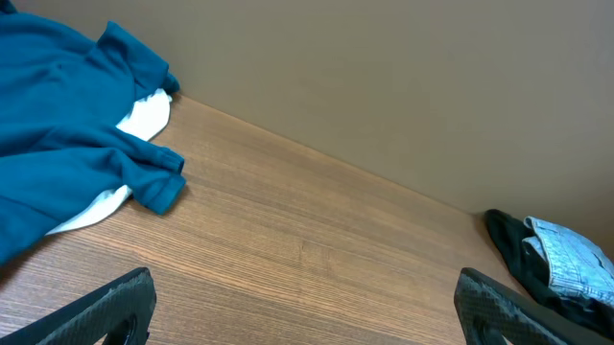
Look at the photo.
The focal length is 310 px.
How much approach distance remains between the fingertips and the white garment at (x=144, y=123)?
344 mm.

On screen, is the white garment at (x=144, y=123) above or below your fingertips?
Above.

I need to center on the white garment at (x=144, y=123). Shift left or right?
Left.

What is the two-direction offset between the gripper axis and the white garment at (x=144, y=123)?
Left by 226 mm, down by 54 mm.

